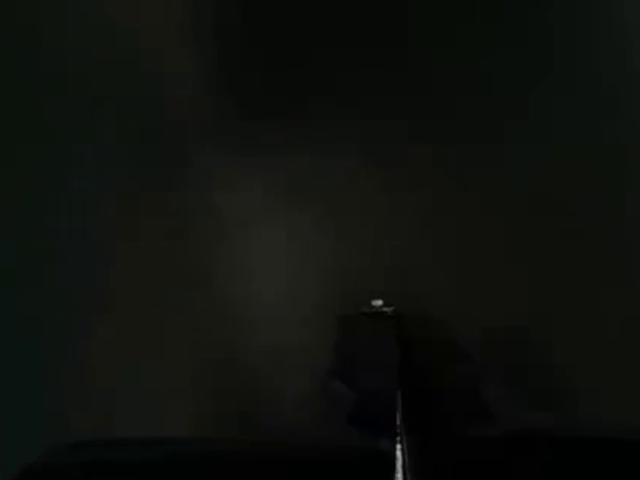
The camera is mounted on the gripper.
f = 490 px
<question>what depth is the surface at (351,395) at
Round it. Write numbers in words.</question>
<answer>Seven centimetres.</answer>
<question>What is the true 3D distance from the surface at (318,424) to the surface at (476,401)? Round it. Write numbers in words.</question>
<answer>Two centimetres.</answer>
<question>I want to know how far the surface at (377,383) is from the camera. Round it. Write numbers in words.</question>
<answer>Seven centimetres.</answer>
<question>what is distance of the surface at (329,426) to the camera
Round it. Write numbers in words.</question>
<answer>Six centimetres.</answer>
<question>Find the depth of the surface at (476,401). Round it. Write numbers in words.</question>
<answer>Six centimetres.</answer>
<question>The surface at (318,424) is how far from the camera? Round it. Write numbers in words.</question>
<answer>Six centimetres.</answer>
